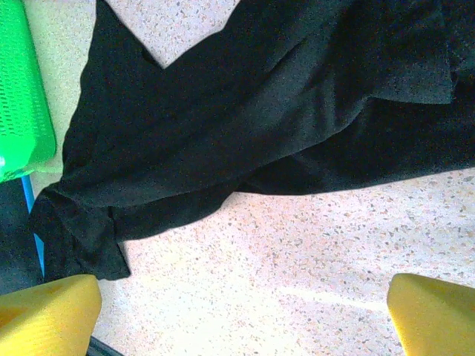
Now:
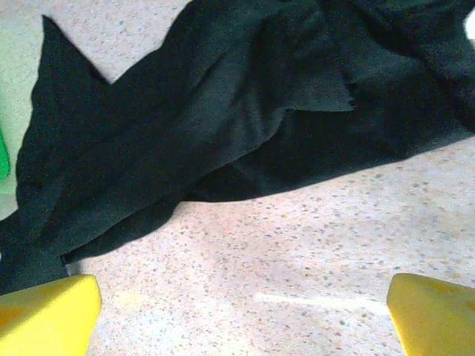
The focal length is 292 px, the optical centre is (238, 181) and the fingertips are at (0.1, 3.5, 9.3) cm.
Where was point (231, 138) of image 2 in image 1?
[299, 127]
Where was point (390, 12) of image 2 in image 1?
out of view
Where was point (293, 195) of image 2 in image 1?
[360, 193]
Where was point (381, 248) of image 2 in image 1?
[463, 259]
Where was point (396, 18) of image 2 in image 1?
out of view
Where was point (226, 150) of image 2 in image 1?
[292, 139]
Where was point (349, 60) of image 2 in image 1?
[458, 45]
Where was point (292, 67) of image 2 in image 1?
[387, 50]
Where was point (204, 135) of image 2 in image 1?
[270, 121]
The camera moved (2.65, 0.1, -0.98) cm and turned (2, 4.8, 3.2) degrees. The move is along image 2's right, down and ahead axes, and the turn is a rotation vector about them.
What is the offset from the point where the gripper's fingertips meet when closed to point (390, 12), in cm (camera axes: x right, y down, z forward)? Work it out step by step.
Match in image 1: out of view, so can't triangulate
Depth: about 13.3 cm
Right of the camera = (x - centre x) * depth / focal length = (390 - 238) * 13.3 / 292 = 6.9 cm
Down from the camera = (y - centre y) * depth / focal length = (12 - 181) * 13.3 / 292 = -7.7 cm
Offset = (right, down, depth) - fingertips = (6.9, -7.7, 13.3) - (0.1, 3.5, 9.3) = (6.8, -11.2, 4.0) cm
Is that point where the fingertips would close? no
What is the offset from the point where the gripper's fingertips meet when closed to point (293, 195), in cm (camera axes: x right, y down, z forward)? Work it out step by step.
Match in image 1: (360, 193)
Lens distortion: small
With the camera's turn undone = (360, 193) rotated by (-2, -4.8, -3.2) degrees = (333, 197)
Shift in x = 333 - 293 = 40 px
Pixels from centre = 333 - 238 = 95 px
Depth = (focal length * move right - pixels from centre * move ahead) / shift = (292 * 2.65 - 95 * (-0.98)) / 40 = (773.8 - (-93.1)) / 40 = 866.9 / 40 = 21.7 cm
Right of the camera = (x - centre x) * depth / focal length = (293 - 238) * 21.7 / 292 = 4.1 cm
Down from the camera = (y - centre y) * depth / focal length = (195 - 181) * 21.7 / 292 = 1.0 cm
Offset = (right, down, depth) - fingertips = (4.1, 1.0, 21.7) - (0.1, 3.5, 9.3) = (4.0, -2.5, 12.4) cm
Is that point where the fingertips would close? no
